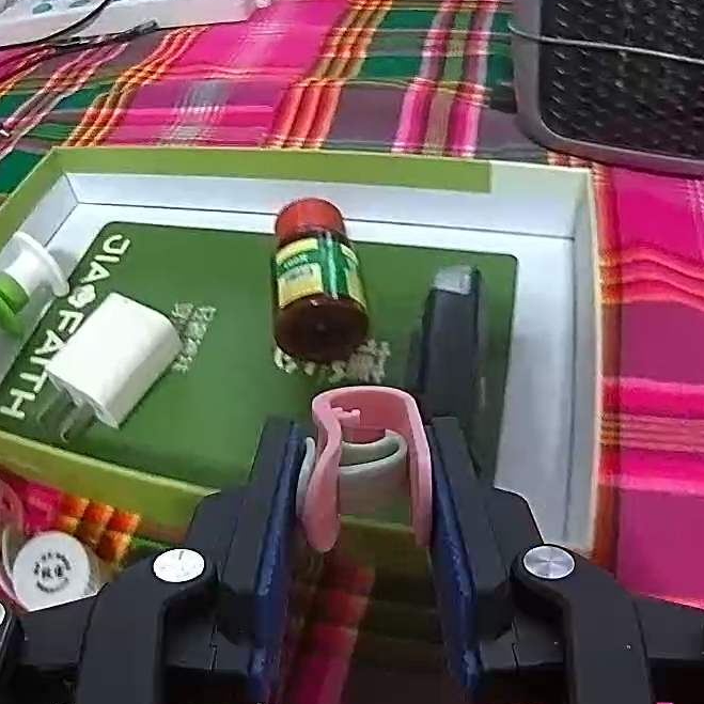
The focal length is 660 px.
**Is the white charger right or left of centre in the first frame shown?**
left

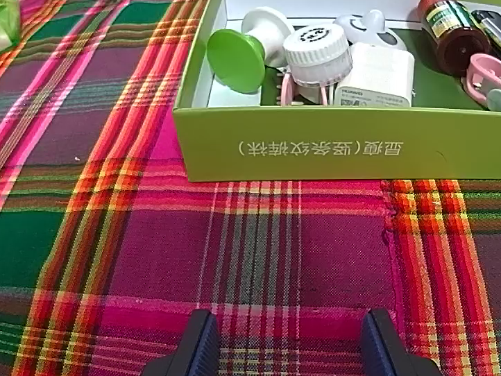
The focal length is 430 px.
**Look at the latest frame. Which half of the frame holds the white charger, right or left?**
right

